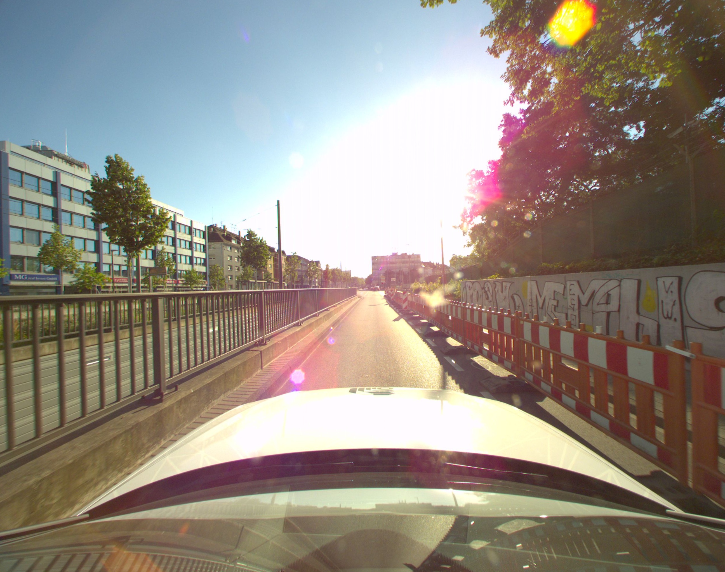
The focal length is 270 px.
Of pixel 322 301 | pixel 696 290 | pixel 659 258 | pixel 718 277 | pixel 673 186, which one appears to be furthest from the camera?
pixel 322 301

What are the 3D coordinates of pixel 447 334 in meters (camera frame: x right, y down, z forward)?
(2.22, 1.35, 7.48)

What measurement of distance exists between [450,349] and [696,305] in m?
3.85

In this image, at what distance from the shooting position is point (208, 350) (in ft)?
11.1

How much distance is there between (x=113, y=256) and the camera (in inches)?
1688

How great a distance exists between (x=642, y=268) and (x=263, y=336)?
697 cm

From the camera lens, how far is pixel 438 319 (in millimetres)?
8773

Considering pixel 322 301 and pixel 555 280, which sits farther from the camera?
pixel 322 301

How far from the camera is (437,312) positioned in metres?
8.84

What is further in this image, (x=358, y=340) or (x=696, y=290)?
(x=358, y=340)

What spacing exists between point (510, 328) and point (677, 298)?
2.68 meters

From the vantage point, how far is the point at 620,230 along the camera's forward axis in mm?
7188

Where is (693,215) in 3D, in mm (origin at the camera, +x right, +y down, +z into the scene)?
(6665, -1388, 5548)

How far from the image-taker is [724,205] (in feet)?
16.6

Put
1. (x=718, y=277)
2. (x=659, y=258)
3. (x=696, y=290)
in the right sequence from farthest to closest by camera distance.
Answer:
1. (x=659, y=258)
2. (x=696, y=290)
3. (x=718, y=277)

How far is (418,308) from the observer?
1283 centimetres

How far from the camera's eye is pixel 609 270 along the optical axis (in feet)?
18.1

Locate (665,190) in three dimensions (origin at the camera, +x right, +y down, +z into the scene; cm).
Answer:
(666, -207, 607)

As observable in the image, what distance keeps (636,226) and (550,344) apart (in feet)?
19.8

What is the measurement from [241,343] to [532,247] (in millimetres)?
11405

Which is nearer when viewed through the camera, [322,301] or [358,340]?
[358,340]

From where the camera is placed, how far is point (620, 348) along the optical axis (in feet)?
7.65

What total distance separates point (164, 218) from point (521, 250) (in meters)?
15.0
